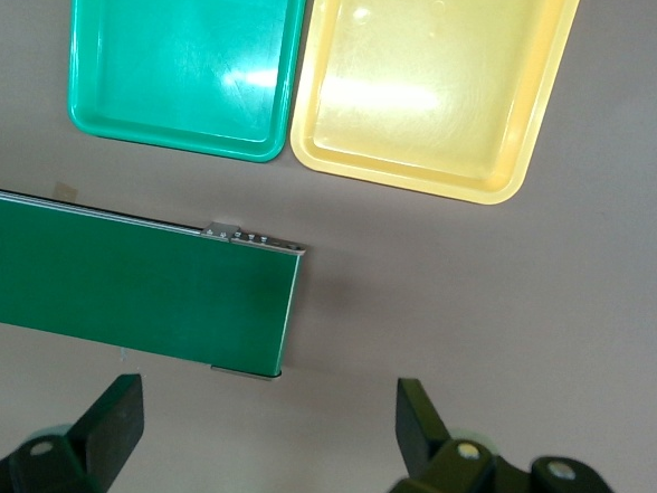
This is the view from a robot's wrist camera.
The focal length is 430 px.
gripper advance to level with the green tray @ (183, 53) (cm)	36.0
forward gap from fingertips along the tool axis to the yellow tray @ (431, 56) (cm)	34.1
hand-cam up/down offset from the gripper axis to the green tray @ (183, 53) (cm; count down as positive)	-22.4
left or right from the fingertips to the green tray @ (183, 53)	left
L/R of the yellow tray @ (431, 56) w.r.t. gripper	right
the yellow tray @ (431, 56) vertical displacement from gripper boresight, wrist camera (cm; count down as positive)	-21.6
